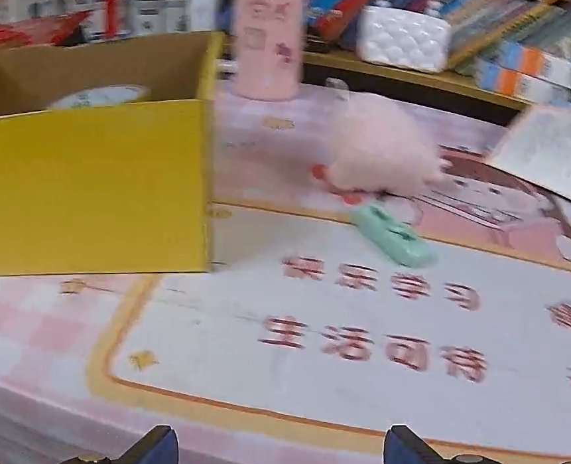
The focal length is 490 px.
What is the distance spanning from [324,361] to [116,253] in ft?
0.48

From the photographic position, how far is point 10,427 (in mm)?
240

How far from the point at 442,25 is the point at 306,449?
2.066 feet

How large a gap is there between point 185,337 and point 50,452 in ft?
0.35

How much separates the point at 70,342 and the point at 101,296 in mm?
42

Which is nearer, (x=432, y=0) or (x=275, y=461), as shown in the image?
(x=275, y=461)

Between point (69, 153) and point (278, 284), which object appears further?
point (278, 284)

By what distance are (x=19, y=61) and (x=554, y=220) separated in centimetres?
54.3

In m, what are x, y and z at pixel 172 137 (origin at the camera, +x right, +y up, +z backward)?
(-0.062, 0.054, -0.266)

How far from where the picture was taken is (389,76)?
0.68 metres

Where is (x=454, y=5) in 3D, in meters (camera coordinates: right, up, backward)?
(0.251, 0.352, -0.667)

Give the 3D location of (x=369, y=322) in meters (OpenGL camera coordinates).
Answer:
(0.051, -0.055, -0.296)

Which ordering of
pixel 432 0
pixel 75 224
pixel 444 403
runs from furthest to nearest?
pixel 432 0 > pixel 75 224 > pixel 444 403

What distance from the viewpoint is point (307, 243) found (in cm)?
36.0

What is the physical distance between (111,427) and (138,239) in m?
0.12

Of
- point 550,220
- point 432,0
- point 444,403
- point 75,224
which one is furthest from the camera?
point 432,0

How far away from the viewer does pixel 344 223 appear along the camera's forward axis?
1.272 feet

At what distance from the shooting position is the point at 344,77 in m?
0.71

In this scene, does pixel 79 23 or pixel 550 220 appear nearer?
pixel 550 220

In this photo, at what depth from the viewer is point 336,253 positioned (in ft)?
1.16

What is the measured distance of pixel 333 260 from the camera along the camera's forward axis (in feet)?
1.14

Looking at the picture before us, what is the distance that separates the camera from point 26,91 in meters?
0.43

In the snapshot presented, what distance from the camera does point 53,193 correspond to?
27.5 centimetres
